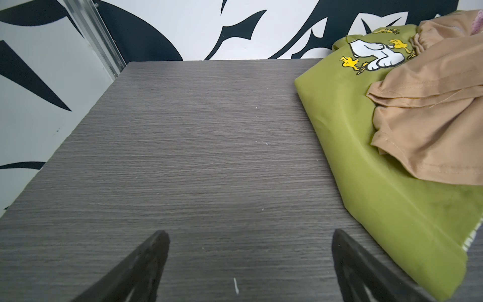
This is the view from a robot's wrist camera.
The up/down offset of the tan cloth at 428,117 from the tool axis, in the tool frame, is 2.7 centimeters up.
The left/right gap between the gripper fingers and the tan cloth at 428,117 measures 21.1 centimeters to the right.
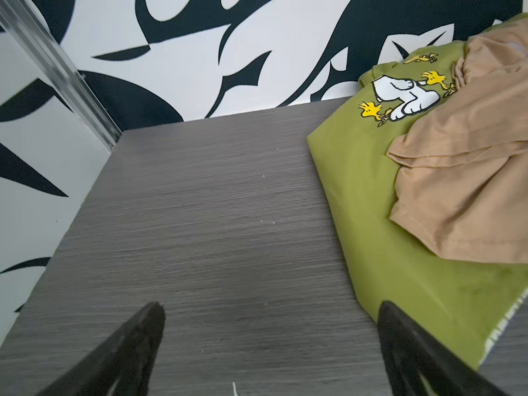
The up/down offset of the tan cloth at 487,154 from the tool axis, in the tool frame, is 2.4 centimeters up.
The left/right gap between the gripper fingers and the tan cloth measures 20.4 centimeters to the right.
